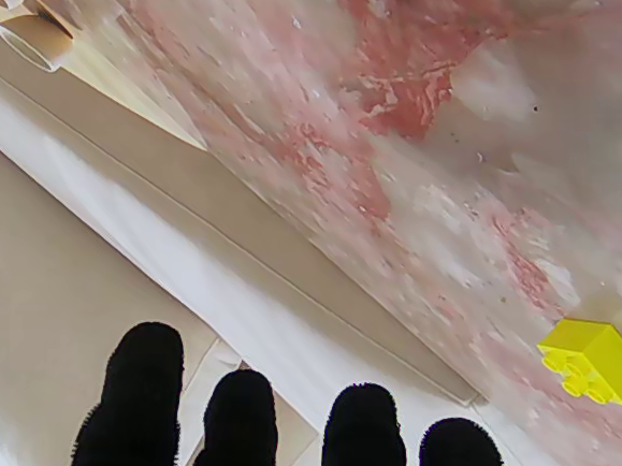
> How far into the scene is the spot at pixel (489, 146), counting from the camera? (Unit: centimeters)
25.0 centimeters or so.
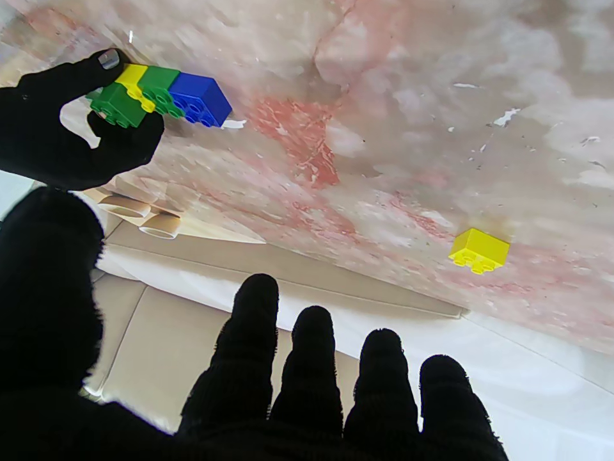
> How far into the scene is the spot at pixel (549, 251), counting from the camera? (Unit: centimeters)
26.6 centimeters or so.
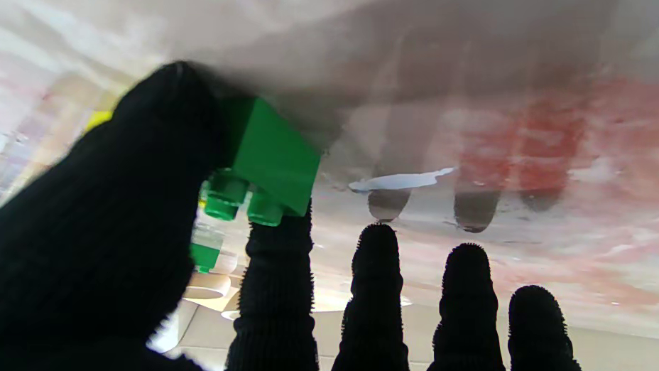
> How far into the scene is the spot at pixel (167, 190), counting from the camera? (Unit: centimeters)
6.7 centimeters or so.
